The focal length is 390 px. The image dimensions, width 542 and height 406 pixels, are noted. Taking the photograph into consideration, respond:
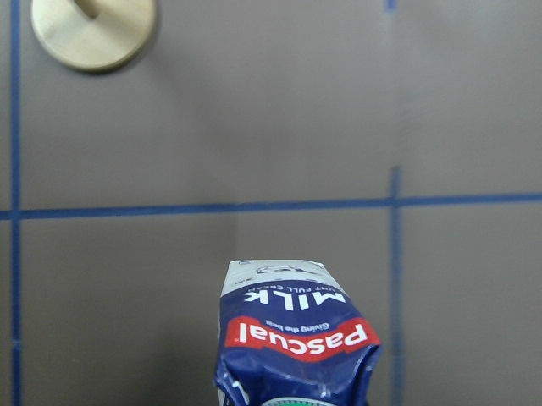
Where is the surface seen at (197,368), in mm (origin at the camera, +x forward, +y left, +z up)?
(412, 77, -171)

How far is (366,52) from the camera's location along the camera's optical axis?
0.429 meters

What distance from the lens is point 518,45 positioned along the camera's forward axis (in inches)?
17.12

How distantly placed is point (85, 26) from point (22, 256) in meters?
0.249

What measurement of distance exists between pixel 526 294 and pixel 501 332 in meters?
0.050

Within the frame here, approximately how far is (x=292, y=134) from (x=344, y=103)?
0.066 meters

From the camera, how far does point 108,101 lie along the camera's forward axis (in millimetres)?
419

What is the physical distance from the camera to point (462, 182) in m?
0.428

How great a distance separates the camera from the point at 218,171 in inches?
16.54

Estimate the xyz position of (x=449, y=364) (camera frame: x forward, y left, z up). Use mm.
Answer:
(422, -191, -171)

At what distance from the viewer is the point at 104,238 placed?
41.4 cm

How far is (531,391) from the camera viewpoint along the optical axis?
424 mm

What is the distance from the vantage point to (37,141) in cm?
41.5

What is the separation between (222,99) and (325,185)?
5.69 inches

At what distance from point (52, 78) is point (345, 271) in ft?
1.226

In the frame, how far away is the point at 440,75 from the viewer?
0.431 m

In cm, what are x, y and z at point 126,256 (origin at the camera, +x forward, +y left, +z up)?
(41.4, 15.2, -5.4)

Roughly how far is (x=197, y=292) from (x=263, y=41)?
0.911 feet
